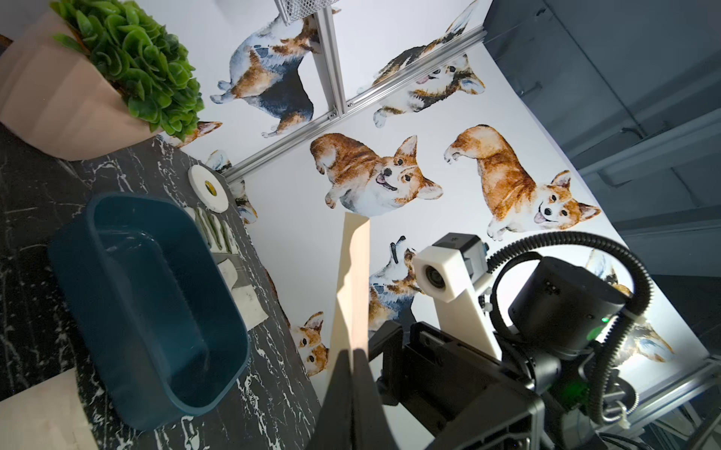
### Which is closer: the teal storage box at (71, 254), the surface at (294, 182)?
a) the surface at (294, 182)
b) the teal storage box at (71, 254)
b) the teal storage box at (71, 254)

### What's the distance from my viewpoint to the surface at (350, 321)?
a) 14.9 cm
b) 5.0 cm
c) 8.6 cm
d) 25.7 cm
c) 8.6 cm

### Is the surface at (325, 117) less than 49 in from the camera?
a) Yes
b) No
a) Yes

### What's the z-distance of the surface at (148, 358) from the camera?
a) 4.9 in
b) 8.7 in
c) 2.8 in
b) 8.7 in

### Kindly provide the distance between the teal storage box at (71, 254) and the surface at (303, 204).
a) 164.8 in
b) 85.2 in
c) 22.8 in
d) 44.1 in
c) 22.8 in

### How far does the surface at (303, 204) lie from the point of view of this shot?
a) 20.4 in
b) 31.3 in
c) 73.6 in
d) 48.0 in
b) 31.3 in

